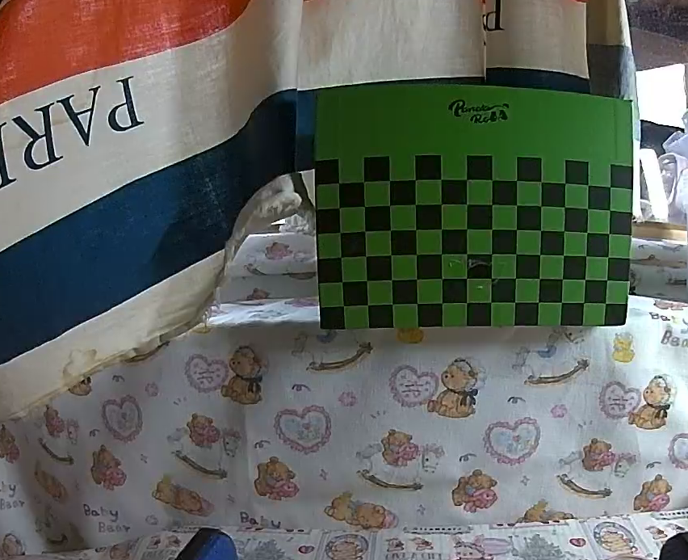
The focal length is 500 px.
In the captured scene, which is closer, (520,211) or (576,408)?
(520,211)

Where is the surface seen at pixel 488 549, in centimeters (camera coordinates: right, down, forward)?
(8.3, 16.0, 25.5)

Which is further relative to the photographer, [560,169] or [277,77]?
[277,77]

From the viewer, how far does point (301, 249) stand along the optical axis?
40.5cm

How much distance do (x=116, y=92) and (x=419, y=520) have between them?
33.1cm

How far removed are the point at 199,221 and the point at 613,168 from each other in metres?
0.24

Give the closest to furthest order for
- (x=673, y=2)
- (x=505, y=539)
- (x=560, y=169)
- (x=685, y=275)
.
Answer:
(x=560, y=169)
(x=505, y=539)
(x=685, y=275)
(x=673, y=2)

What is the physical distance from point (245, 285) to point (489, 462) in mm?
234

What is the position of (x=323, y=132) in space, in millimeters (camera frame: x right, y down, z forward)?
(-13, -78, 254)

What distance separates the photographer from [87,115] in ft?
0.83

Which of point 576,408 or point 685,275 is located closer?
point 576,408

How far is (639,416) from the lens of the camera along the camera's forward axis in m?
0.27

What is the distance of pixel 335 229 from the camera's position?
0.26 m

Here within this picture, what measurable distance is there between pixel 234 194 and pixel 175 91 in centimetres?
8.0

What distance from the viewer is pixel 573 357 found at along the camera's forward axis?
0.883ft

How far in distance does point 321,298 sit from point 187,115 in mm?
149

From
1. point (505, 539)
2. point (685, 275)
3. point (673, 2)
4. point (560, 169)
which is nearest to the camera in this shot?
point (560, 169)

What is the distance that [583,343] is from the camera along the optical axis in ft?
0.88

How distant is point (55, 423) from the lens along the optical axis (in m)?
0.32

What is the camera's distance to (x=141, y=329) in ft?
0.96

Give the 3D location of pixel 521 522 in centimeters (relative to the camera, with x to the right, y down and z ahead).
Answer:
(11.6, 16.0, 28.7)

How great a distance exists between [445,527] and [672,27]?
5.428 feet

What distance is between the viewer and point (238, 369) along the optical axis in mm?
300
